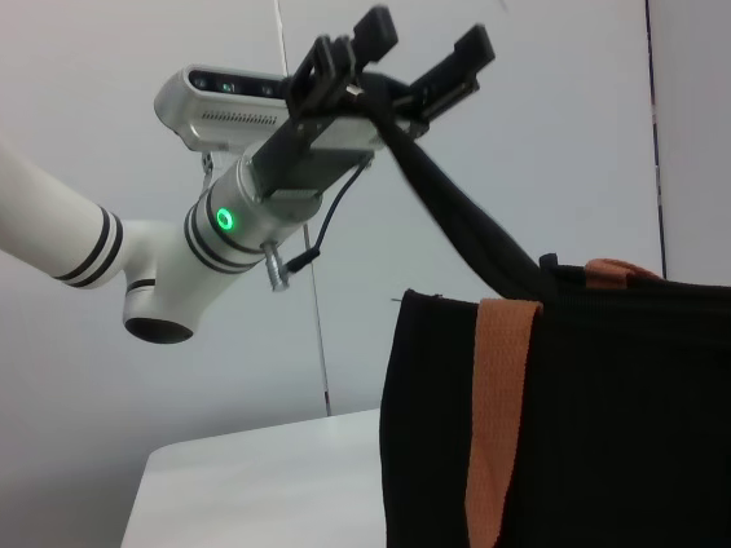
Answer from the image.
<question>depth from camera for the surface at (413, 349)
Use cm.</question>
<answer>34.4 cm or so.</answer>
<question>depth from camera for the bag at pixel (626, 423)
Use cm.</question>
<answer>27.0 cm or so.</answer>
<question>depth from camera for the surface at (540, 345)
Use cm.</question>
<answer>30.1 cm or so.</answer>
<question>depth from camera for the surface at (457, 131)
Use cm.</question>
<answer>84.2 cm or so.</answer>
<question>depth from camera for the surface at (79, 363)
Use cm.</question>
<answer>81.1 cm or so.</answer>
